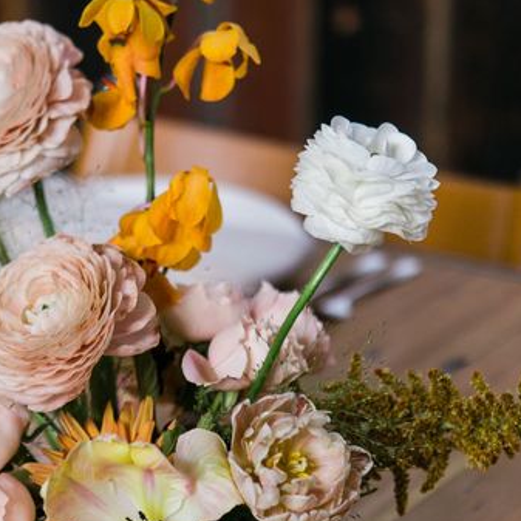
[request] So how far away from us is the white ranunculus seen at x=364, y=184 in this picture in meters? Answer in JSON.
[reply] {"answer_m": 1.12}
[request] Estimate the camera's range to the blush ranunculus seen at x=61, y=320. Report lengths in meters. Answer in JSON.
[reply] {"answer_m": 1.15}
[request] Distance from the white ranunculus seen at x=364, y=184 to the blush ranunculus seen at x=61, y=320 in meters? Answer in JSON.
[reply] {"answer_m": 0.17}
